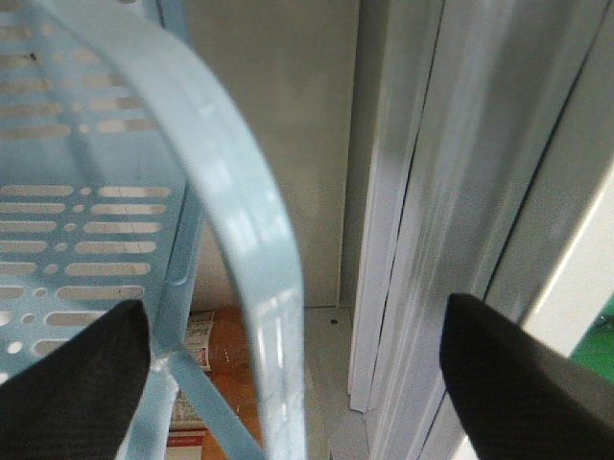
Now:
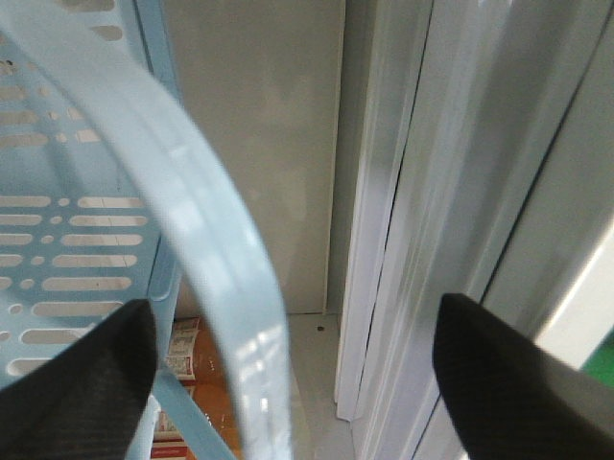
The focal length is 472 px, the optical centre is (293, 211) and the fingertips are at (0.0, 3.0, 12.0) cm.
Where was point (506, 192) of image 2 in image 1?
[514, 170]
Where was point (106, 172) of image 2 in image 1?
[127, 162]
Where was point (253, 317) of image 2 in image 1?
[274, 273]
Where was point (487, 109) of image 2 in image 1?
[498, 87]
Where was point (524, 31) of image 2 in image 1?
[530, 15]
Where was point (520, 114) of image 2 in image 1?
[529, 90]
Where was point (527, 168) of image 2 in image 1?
[535, 145]
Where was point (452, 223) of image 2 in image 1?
[463, 205]
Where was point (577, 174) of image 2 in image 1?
[581, 150]
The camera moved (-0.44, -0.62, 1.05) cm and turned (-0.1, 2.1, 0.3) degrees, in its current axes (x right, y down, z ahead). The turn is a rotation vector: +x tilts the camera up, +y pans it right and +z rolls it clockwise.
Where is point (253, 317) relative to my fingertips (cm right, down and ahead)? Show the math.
In image 1: (274, 273)
Lens distortion: small
Without the rotation = (274, 273) rotated by (0.1, -2.1, -0.3) degrees = (257, 272)
Disparity in y = 272 - 317 = -45 px
Pixels from centre = 272 - 211 = 61 px
Depth = (focal length × move down - pixels from centre × move ahead) / disparity = (472 × (-0.62) - 61 × 1.05) / (-45) = (-292.64 - 64.05) / (-45) = -356.69 / (-45) = 7.9 cm
Right of the camera = (x - centre x) × depth / focal length = (253 - 293) × 7.9 / 472 = -0.7 cm
Down from the camera = (y - centre y) × depth / focal length = (317 - 211) × 7.9 / 472 = 1.8 cm
From the fingertips = (right, down, depth) - fingertips = (-0.7, 1.8, 7.9) - (0.0, 3.0, 12.0) = (-0.7, -1.2, -4.1) cm
Would closing now pinch that exact spot? no
